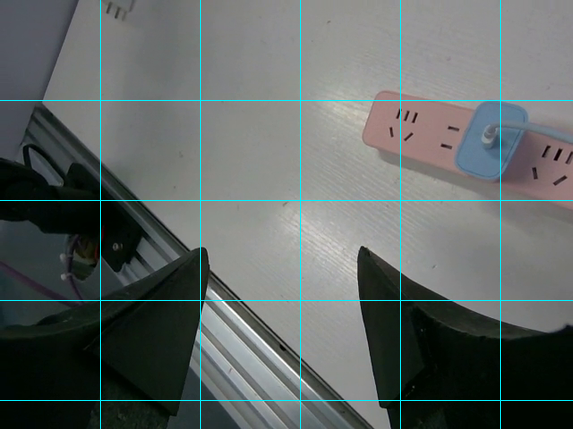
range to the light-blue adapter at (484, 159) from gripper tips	13.0 centimeters.
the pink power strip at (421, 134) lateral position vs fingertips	Right by 9.7 centimeters.
